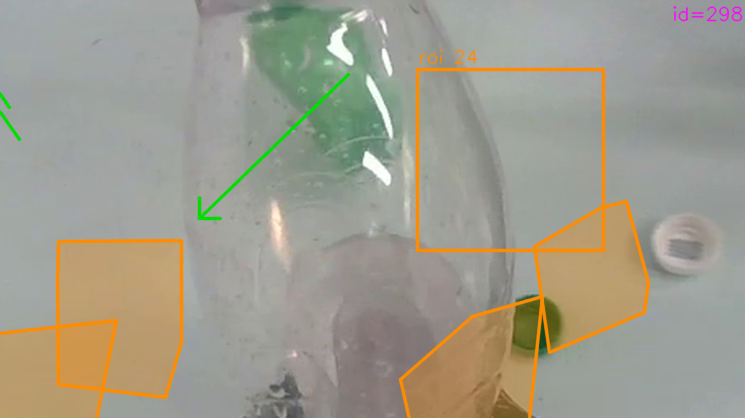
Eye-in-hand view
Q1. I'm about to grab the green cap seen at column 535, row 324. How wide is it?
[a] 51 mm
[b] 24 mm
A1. b

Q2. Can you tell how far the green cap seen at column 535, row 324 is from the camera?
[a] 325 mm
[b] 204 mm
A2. a

